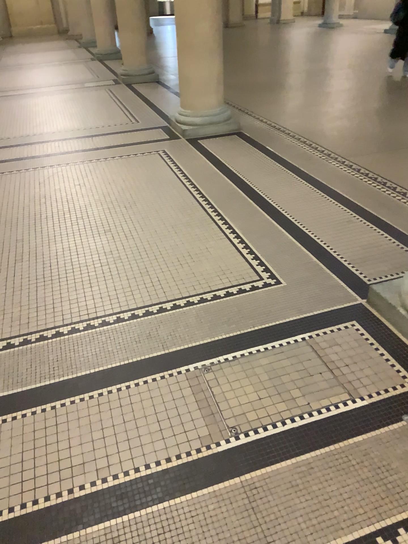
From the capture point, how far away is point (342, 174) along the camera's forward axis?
4.09m

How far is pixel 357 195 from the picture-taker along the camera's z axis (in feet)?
12.1

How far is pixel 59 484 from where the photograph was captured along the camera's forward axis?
1.61 meters

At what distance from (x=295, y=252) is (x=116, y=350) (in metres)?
1.35

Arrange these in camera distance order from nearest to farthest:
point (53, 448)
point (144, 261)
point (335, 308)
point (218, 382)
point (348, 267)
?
point (53, 448) → point (218, 382) → point (335, 308) → point (348, 267) → point (144, 261)

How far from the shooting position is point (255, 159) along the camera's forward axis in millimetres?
4555

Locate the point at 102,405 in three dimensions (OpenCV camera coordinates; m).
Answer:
(-0.43, 0.59, 1.91)

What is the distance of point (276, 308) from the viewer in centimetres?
243

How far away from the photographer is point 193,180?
4133 millimetres

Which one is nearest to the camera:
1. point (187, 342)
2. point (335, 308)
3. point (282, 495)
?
point (282, 495)

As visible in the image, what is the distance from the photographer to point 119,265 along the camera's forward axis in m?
2.91

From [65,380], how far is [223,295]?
0.97m

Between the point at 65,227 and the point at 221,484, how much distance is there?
2.41m

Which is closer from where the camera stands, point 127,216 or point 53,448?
point 53,448

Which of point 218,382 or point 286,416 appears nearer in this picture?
point 286,416

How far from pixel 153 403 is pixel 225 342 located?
0.49 metres

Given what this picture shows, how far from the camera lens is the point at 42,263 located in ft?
9.80

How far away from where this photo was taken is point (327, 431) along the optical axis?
1.74 meters

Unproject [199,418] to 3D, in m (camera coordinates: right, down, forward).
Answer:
(-0.01, 0.62, 1.83)

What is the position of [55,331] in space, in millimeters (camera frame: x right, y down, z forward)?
(-774, 343, 2357)

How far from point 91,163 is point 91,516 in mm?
3778

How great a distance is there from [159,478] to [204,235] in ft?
6.13

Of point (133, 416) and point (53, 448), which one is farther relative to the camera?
point (133, 416)
